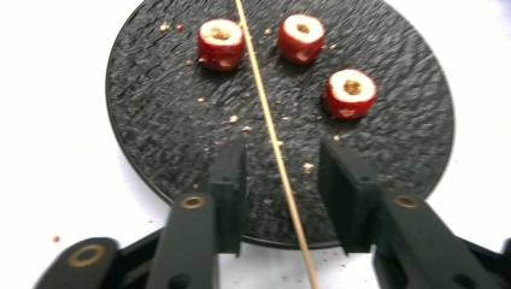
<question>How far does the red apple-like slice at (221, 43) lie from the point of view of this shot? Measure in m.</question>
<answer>0.15m</answer>
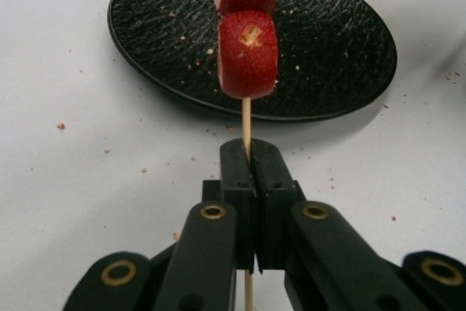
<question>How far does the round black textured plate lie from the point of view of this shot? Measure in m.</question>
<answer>0.23m</answer>
